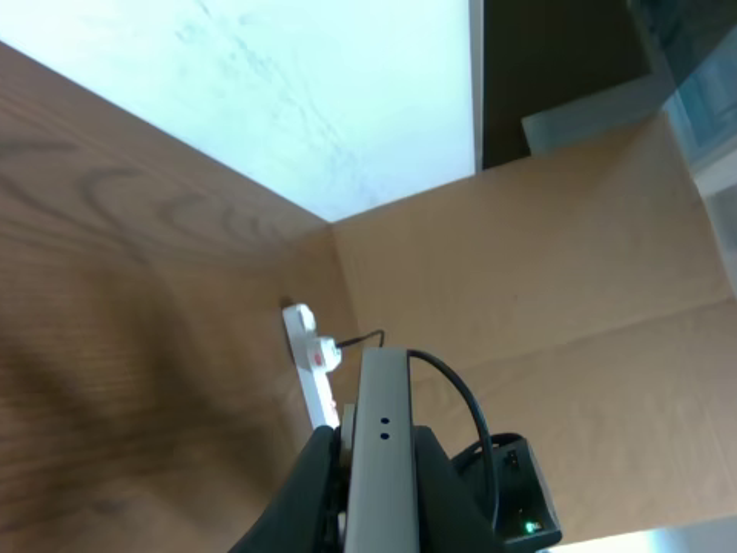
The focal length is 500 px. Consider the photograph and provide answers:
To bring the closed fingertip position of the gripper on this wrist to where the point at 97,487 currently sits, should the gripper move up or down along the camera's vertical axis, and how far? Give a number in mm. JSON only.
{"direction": "down", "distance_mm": 109}

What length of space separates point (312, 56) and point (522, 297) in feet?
2.47

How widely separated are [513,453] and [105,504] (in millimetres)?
275

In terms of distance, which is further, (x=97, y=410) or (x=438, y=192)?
(x=438, y=192)

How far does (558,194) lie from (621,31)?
325mm

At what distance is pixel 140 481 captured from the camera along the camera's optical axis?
375mm

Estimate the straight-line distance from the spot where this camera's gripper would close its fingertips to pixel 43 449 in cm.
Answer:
30.0

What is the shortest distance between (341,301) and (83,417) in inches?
30.00

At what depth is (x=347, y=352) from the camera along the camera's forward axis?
1041 mm

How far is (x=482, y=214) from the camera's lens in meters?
1.10

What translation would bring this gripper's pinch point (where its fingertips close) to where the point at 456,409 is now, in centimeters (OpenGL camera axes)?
(19.5, -25.9, -100.5)

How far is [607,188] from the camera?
1.04 meters

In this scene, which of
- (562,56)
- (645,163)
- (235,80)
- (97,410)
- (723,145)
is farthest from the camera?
(723,145)

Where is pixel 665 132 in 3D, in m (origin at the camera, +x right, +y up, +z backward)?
(0.614, 0.297, -1.016)

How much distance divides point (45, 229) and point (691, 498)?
1163 millimetres

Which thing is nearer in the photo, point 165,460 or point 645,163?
point 165,460

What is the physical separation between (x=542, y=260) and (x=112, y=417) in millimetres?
905

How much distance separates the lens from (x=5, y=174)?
1.110 ft

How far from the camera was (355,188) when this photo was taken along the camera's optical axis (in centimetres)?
97.2

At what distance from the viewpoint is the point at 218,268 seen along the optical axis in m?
0.59

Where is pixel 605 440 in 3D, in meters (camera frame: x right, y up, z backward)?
(0.488, -0.336, -1.014)

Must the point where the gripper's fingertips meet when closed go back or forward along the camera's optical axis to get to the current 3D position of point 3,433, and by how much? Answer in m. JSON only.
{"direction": "forward", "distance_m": 0.190}

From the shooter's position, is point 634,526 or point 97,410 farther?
point 634,526

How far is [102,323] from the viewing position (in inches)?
15.19

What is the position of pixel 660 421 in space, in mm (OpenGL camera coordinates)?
(589, -292, -990)

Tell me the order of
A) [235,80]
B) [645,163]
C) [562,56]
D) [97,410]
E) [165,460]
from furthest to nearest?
1. [645,163]
2. [562,56]
3. [235,80]
4. [165,460]
5. [97,410]

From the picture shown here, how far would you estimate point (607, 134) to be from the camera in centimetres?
104.6
